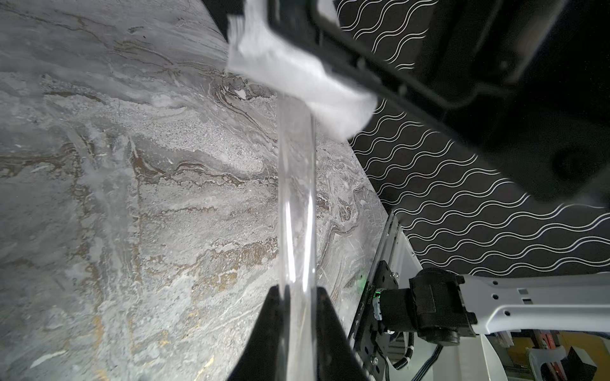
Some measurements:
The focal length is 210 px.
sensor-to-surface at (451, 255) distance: 596 mm
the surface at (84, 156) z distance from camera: 182 mm
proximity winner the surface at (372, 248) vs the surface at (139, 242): the surface at (139, 242)
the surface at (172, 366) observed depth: 176 mm
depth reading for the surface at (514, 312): 259 mm
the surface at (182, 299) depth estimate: 196 mm
